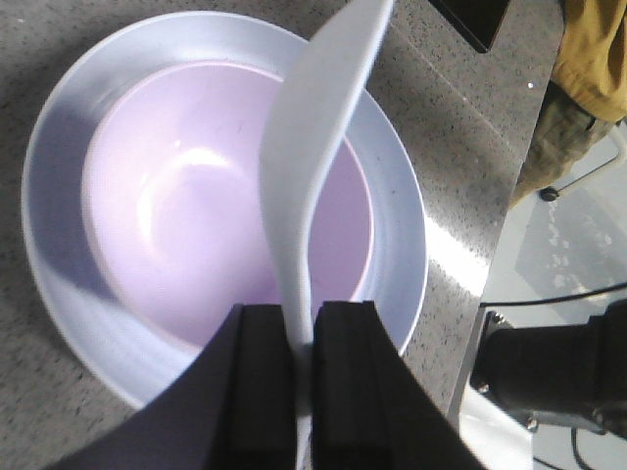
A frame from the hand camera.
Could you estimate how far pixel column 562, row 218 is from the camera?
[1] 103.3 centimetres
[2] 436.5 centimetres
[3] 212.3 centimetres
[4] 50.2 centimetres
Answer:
[3]
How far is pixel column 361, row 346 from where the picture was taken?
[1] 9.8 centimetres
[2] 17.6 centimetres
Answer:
[1]
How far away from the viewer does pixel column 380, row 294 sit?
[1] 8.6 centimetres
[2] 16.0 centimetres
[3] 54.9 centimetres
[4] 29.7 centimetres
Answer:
[4]
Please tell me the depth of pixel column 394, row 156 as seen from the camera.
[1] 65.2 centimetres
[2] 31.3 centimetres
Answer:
[2]
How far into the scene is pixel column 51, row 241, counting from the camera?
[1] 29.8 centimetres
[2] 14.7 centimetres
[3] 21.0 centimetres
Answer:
[3]
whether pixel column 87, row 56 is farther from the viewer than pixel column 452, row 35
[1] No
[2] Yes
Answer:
[1]
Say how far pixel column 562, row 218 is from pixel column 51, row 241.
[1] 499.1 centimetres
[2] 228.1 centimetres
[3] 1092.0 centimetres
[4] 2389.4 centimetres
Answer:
[2]
